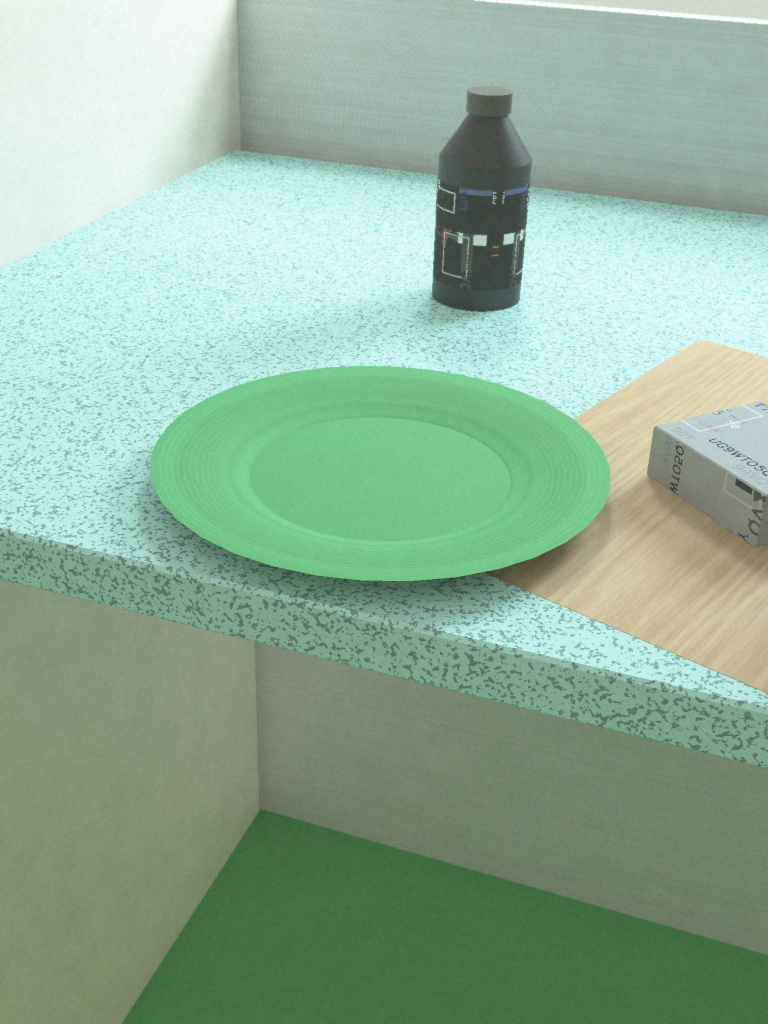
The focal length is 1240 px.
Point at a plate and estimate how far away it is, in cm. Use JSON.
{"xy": [380, 473], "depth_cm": 63.8}
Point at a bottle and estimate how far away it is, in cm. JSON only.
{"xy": [482, 207], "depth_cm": 82.0}
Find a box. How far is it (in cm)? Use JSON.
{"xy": [718, 466], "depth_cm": 60.2}
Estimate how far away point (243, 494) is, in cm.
61.0
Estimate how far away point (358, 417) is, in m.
0.695
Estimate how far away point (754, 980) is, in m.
1.455
